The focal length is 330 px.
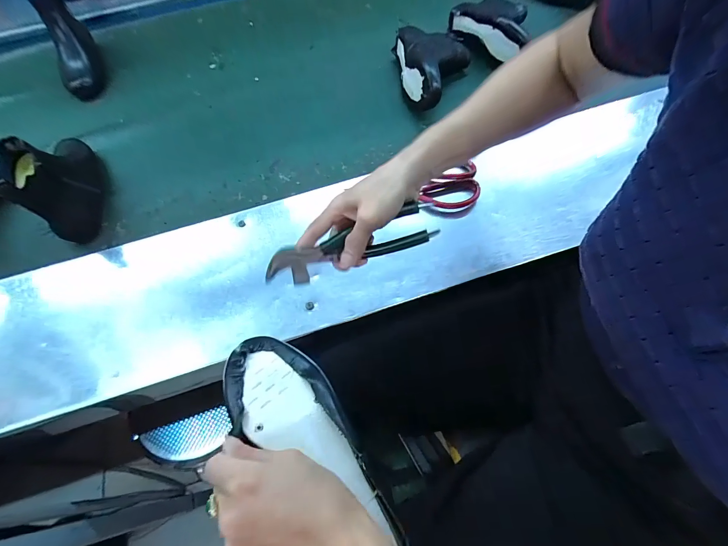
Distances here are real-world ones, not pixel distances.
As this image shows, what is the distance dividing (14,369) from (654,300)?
672mm

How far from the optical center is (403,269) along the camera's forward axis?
45.8 cm

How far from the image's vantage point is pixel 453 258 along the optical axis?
46.3 centimetres

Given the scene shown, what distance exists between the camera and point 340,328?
43.0 cm

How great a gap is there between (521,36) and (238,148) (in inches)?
23.48

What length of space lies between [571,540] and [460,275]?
323mm

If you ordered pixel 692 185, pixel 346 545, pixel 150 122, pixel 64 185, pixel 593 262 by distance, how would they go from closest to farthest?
pixel 692 185 → pixel 346 545 → pixel 593 262 → pixel 64 185 → pixel 150 122

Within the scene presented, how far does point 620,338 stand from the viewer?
0.706 ft

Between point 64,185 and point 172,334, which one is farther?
point 64,185

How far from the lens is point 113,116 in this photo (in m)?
0.686

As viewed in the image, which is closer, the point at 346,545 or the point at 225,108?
the point at 346,545

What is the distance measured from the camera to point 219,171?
0.598 meters

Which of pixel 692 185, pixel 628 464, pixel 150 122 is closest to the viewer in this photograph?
pixel 692 185

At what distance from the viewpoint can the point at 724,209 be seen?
164mm

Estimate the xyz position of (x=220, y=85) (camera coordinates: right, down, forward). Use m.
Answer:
(-0.317, -0.414, 0.724)

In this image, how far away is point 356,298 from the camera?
0.443 meters

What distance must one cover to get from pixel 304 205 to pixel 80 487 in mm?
1210

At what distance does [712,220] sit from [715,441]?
11.3 centimetres

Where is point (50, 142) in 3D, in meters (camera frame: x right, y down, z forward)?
(-0.613, -0.255, 0.643)

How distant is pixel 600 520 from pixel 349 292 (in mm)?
389

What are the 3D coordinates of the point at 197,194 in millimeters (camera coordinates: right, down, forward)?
(-291, -137, 574)

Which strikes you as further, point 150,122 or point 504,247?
point 150,122

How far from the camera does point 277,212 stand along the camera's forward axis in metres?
0.516
